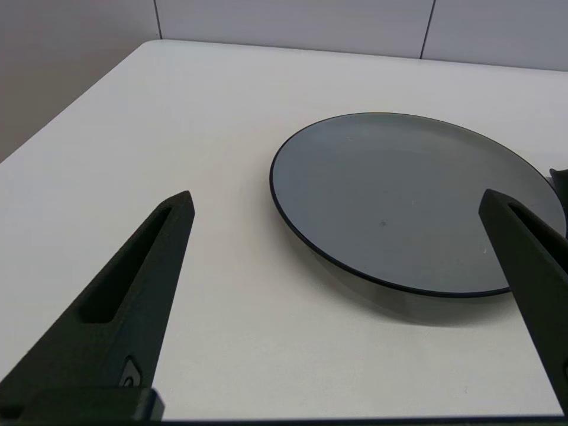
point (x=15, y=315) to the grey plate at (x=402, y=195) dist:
27.2 cm
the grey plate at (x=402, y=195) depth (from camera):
30.7 cm
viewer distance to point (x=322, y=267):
25.5 cm
